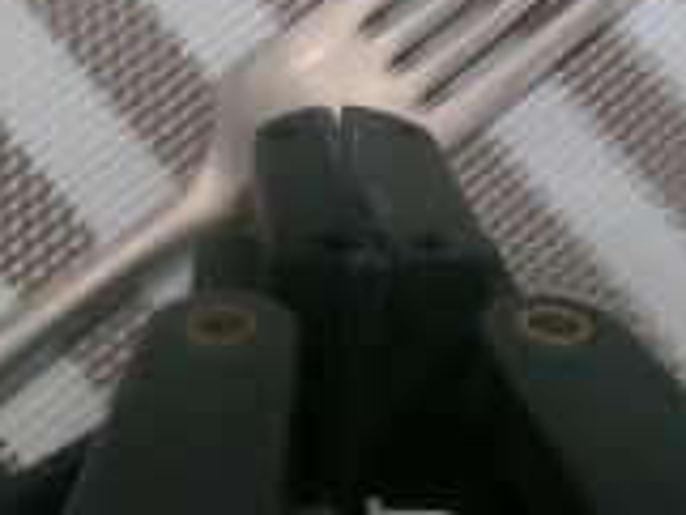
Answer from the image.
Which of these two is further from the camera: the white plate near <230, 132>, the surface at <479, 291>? no white plate in view
Locate the fork and estimate the distance from the camera (centimetres). <394, 23>, 12 cm
